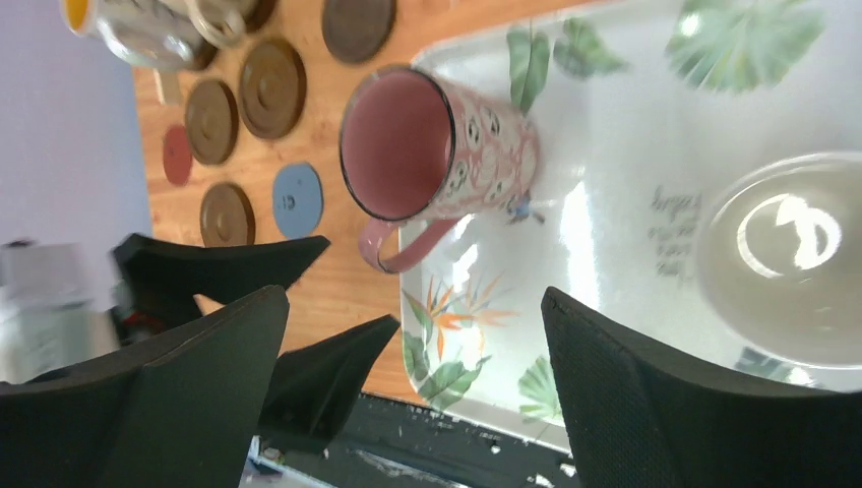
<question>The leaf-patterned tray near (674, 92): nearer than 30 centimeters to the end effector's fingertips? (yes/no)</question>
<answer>yes</answer>
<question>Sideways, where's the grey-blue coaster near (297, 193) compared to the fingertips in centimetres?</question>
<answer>13.8 to the left</answer>
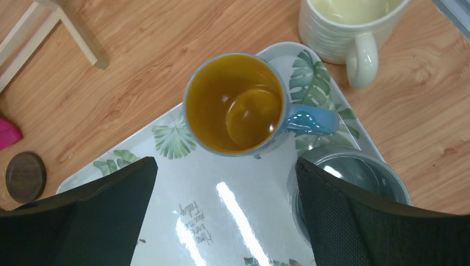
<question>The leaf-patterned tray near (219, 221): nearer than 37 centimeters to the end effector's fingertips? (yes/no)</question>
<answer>yes</answer>
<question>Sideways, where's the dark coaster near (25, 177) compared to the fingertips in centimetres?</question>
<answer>35.6 to the left</answer>
